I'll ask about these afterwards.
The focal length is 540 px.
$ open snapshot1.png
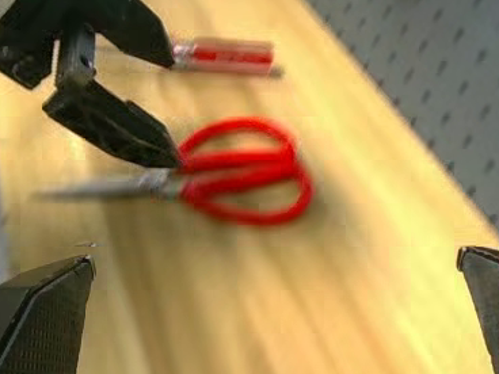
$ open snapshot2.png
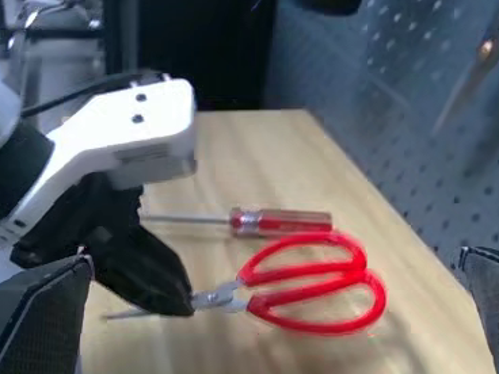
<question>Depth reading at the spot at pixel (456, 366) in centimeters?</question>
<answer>32.9 cm.</answer>
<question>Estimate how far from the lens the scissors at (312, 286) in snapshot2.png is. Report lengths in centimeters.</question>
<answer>34.2 cm.</answer>
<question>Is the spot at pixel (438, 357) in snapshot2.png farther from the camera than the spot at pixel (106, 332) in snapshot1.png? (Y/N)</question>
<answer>Y.</answer>
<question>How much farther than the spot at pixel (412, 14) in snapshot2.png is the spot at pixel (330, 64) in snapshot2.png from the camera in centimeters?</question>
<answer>14.7 cm.</answer>
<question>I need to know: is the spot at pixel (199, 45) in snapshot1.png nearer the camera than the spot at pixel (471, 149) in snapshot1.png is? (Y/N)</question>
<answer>N.</answer>
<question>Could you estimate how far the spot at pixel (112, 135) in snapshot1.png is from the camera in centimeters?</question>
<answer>25.0 cm.</answer>
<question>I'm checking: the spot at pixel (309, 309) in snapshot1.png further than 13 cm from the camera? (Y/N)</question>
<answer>Y.</answer>
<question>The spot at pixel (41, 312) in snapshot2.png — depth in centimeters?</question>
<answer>7.8 cm.</answer>
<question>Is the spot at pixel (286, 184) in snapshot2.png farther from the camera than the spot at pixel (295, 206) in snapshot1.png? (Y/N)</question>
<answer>Y.</answer>
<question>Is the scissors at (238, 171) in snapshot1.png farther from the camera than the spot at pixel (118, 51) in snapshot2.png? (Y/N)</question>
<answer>N.</answer>
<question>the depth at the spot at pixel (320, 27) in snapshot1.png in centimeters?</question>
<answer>47.5 cm.</answer>
